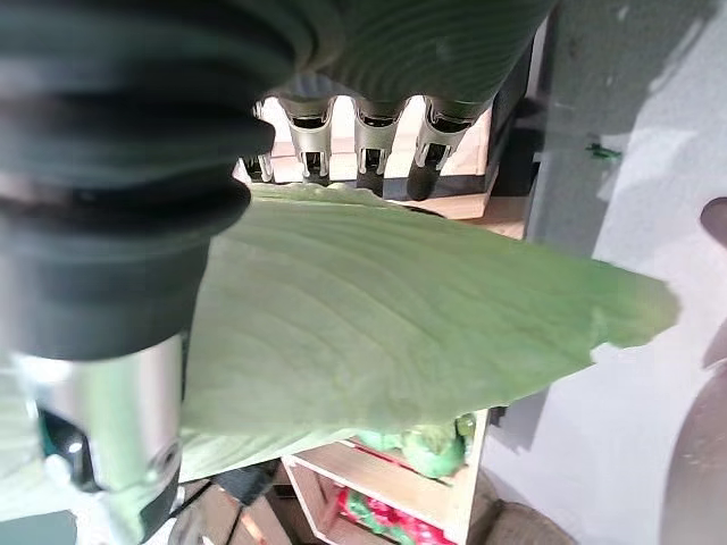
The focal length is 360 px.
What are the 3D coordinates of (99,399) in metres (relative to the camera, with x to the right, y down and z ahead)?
(-0.043, 0.019, 0.064)

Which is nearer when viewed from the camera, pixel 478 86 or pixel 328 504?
pixel 478 86

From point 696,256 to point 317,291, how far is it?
2.651 feet

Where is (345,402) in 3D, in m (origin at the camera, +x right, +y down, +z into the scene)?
(0.000, 0.033, 0.105)

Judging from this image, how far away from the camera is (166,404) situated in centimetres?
7.7

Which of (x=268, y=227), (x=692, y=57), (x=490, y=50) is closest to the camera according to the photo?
(x=490, y=50)

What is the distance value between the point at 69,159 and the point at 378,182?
0.471 ft

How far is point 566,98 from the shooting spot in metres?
0.651

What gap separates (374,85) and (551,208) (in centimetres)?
80.2

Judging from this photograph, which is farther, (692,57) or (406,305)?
(692,57)

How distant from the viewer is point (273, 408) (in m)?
0.100

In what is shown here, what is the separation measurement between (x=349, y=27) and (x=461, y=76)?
3.7 cm

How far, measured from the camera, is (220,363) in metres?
0.098

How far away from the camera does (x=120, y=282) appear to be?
55 mm

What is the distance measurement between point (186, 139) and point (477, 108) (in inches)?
4.12

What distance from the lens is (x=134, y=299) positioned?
0.190 ft

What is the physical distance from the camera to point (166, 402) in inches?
3.01

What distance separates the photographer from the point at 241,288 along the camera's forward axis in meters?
0.106

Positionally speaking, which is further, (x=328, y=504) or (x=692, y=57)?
(x=328, y=504)

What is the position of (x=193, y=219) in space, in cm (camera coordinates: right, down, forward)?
(-2.3, -1.1, 5.6)

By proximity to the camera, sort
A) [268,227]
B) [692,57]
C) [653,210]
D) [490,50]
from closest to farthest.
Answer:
1. [490,50]
2. [268,227]
3. [692,57]
4. [653,210]

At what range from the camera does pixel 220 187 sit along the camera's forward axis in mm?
61

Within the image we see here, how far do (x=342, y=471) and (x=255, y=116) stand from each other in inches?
30.85
